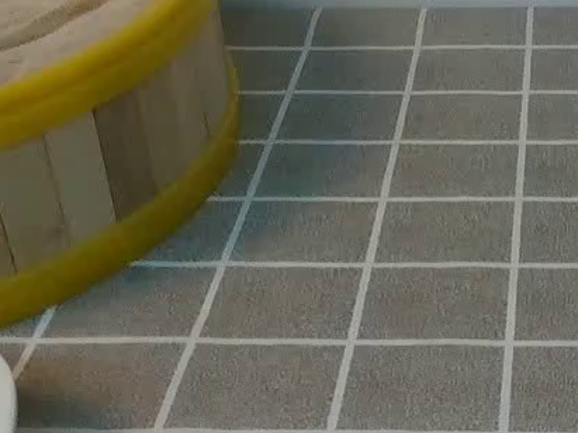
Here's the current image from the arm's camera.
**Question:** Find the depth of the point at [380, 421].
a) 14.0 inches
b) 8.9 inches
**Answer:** a

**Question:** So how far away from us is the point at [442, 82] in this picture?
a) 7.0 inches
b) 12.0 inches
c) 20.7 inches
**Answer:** c

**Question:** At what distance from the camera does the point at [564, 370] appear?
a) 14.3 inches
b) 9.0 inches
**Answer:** a

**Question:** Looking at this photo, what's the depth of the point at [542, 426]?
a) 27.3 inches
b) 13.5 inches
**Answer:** b

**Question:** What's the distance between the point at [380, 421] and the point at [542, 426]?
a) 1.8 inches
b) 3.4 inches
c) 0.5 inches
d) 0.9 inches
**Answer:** a

